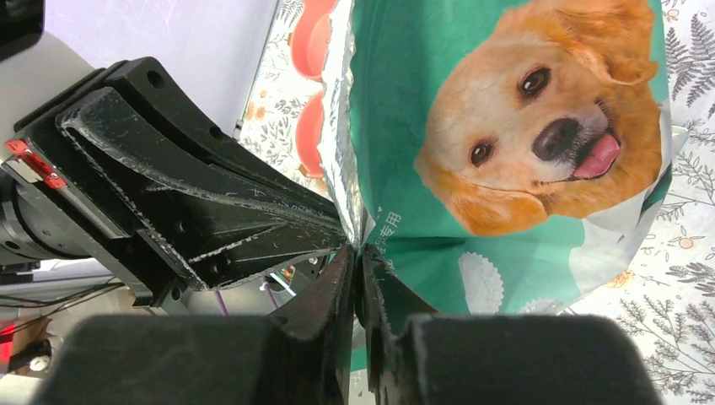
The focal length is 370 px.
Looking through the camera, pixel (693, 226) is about 32.3 cm away.
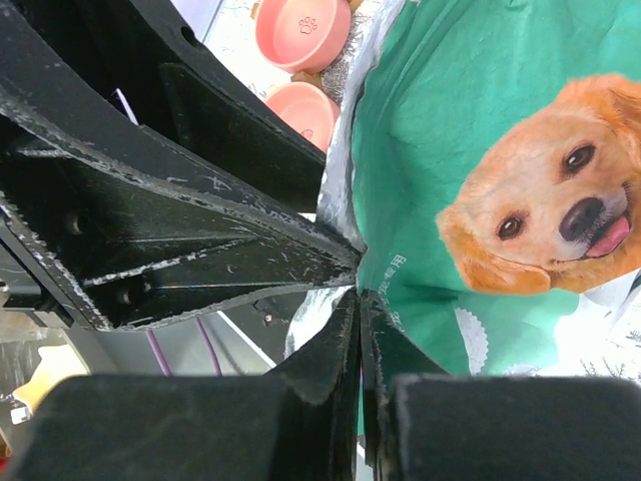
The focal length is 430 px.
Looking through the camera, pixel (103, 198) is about 12.3 cm away.
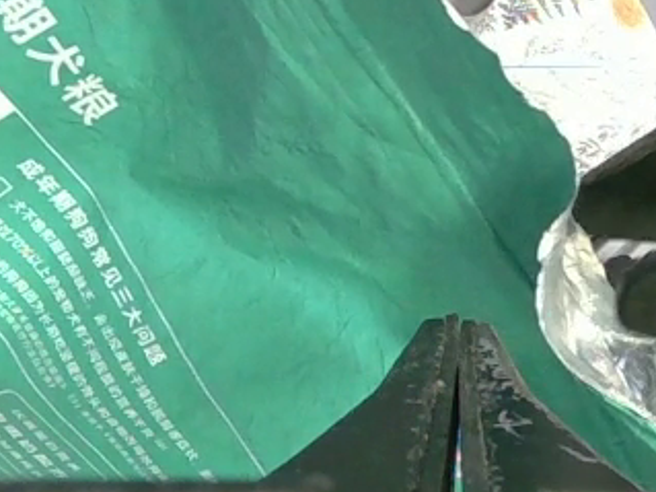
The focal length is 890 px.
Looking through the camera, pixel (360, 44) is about 14.5 cm away.
